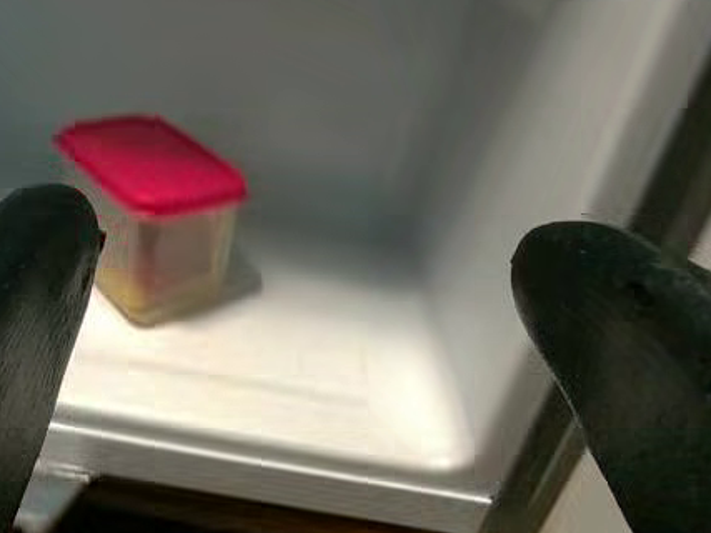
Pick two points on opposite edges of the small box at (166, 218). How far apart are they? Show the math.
Real size ≈ 10.2 cm
Edge pixels: (135, 116), (194, 310)
Size in pixels = √((194 - 135)² + (310 - 116)²) = 203 px
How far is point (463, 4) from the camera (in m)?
0.353
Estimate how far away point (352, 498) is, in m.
0.264
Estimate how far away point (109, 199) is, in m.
0.291
